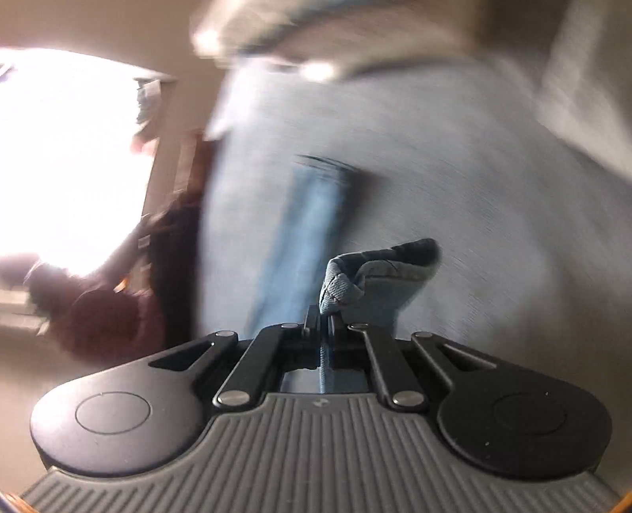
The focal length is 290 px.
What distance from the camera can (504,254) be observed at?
224 millimetres

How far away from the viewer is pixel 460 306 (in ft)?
0.836

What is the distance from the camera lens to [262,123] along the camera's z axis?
0.596 meters

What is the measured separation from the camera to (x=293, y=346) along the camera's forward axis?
0.316ft

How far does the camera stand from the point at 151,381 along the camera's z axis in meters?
0.062

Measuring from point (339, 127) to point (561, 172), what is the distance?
0.309 meters

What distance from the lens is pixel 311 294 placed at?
41.9 centimetres

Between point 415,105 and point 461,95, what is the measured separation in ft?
0.203

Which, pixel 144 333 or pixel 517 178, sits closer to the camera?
pixel 517 178

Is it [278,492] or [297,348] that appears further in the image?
[297,348]

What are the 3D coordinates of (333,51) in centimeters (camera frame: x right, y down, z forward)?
(1.8, -23.0, 27.2)

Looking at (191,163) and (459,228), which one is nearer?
(459,228)

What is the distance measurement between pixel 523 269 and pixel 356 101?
1.040 ft

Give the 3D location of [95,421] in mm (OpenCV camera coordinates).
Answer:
(-50, 36, 44)

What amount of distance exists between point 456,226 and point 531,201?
81 millimetres

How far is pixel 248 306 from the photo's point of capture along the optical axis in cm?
55.6

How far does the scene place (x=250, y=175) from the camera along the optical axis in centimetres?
61.1

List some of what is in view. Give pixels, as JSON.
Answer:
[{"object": "jeans", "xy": [366, 275]}, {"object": "bright window", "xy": [70, 157]}]
